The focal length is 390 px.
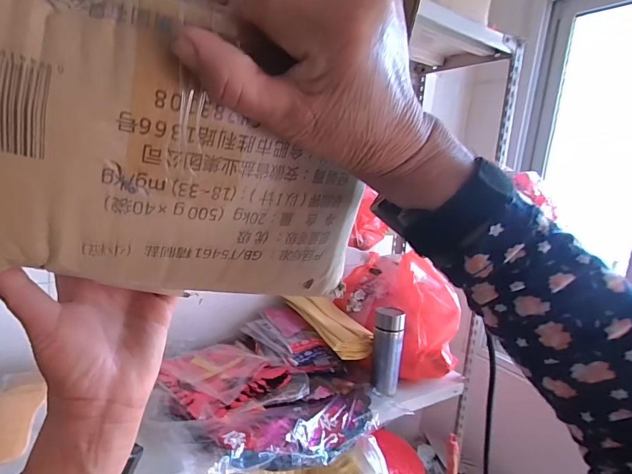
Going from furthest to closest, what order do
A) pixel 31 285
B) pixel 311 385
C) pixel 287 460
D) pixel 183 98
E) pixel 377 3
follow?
1. pixel 311 385
2. pixel 287 460
3. pixel 31 285
4. pixel 183 98
5. pixel 377 3

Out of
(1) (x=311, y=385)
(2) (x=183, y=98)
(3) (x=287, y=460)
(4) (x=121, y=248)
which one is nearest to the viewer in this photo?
(2) (x=183, y=98)

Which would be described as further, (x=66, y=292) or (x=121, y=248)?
(x=66, y=292)

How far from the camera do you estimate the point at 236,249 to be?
9.26 inches

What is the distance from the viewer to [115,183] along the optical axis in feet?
0.591

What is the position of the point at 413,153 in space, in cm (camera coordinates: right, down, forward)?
(4.9, -4.2, 19.5)

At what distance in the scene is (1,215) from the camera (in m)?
0.173

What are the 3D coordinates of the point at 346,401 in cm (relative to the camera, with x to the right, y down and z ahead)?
(6.3, 33.9, 80.4)

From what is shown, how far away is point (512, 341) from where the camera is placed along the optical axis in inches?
8.69

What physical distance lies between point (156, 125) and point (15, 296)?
0.468 ft

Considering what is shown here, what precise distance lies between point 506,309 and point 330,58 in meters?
0.155

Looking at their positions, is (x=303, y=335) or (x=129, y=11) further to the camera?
(x=303, y=335)

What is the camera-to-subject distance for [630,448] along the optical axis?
0.648 feet

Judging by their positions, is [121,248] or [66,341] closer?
[121,248]

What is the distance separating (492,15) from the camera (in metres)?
1.361

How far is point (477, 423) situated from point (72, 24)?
143.9cm

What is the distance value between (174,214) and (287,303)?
0.915m

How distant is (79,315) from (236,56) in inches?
7.86

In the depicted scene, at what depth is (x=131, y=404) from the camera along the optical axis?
0.834 ft

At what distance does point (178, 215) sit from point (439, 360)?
90.2 cm

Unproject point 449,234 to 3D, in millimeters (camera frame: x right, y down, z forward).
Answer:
(71, -1, 208)

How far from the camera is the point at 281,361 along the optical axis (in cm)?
86.4

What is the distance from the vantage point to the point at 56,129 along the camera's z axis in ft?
0.525
